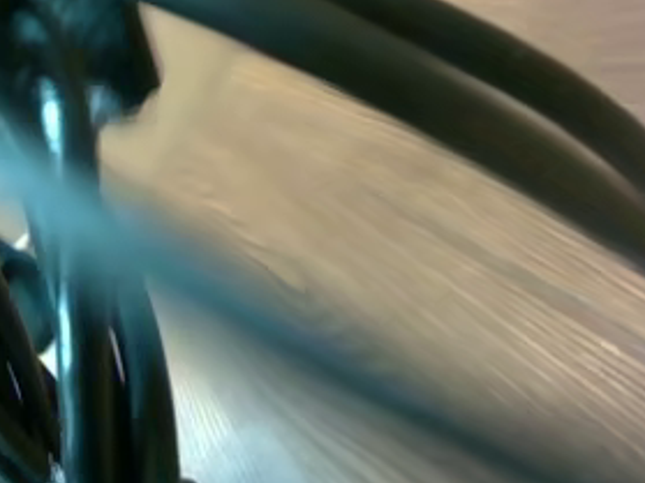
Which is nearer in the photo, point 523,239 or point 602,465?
point 602,465

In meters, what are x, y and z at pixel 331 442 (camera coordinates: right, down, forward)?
(0.004, 0.126, 0.482)

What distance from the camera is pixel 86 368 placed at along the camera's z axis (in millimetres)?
79

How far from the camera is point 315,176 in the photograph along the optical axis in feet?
2.185

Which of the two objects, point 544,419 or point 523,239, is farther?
point 523,239

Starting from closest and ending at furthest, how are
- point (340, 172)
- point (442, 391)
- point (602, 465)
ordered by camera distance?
point (602, 465)
point (442, 391)
point (340, 172)

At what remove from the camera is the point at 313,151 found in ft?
2.269

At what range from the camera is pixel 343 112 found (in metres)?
0.689

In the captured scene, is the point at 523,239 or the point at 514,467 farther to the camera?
the point at 523,239

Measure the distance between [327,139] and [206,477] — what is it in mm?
308

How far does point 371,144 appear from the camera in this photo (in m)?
0.625

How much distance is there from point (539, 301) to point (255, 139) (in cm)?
43.3

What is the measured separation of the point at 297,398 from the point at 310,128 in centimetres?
28.7

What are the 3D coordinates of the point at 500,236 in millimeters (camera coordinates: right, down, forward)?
(99, -3, 471)

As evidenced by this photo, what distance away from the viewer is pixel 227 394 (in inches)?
23.41

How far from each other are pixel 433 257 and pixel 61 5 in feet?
1.429

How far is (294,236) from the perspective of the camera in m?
0.640

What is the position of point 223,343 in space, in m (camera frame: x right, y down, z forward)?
(-0.086, 0.087, 0.640)

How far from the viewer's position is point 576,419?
14.86 inches

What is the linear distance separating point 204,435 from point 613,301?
32.0cm

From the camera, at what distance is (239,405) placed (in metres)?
0.572

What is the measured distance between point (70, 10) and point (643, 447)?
33.2 centimetres

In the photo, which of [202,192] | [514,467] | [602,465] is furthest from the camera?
[202,192]
